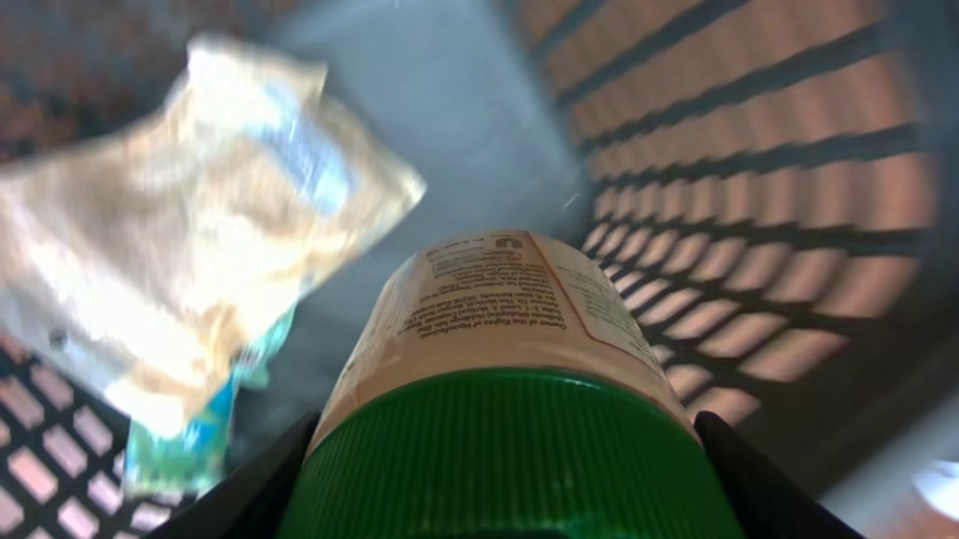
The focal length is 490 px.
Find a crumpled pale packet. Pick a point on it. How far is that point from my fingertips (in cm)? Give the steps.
Where the fingertips would meet: at (476, 442), depth ≈ 9.5 cm
Crumpled pale packet: at (182, 225), depth ≈ 26.8 cm
Forward = object depth - fingertip depth = 26.8 - 9.5 = 17.3 cm
Right of the fingertips ≈ -16.5 cm
Down from the fingertips ≈ -5.9 cm
Straight-line distance = √(forward² + right² + down²) = √(17.3² + (-16.5)² + (-5.9)²) = 24.6 cm
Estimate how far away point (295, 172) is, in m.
0.28
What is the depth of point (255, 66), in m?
0.28
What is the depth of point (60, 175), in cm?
25.2
